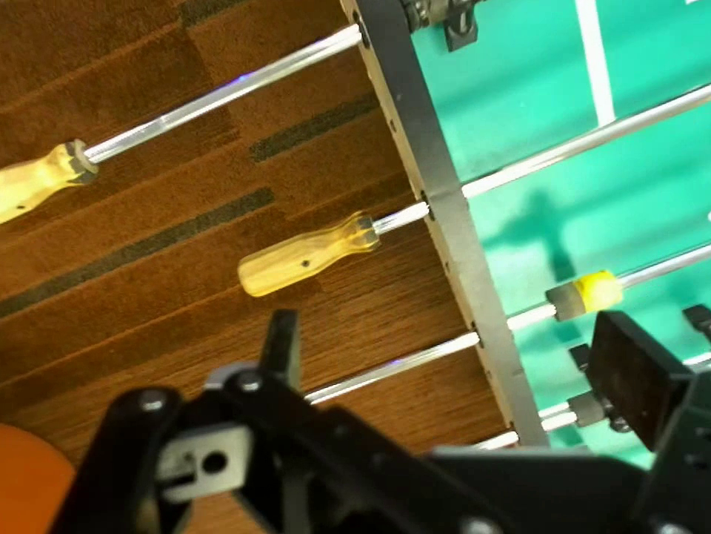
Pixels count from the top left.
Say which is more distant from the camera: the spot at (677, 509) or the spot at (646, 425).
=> the spot at (646, 425)
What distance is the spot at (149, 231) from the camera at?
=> 1.332 m
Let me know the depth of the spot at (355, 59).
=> 1.190 m
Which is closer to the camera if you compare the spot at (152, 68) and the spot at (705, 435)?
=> the spot at (705, 435)
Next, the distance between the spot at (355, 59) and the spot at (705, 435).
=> 1.200 m
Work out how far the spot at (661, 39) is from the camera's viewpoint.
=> 0.507 m
